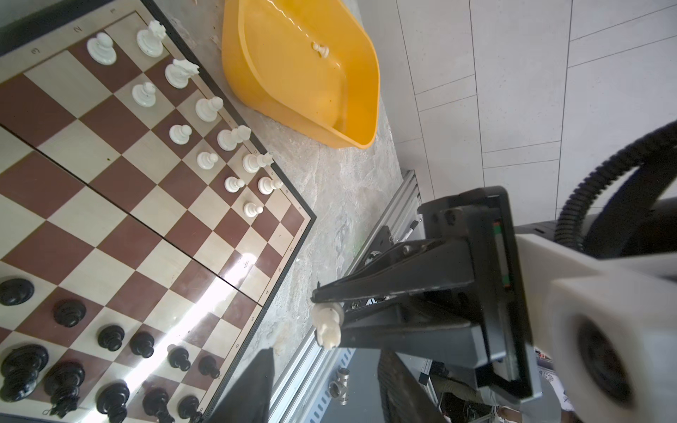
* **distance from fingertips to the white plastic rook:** 2.1 centimeters
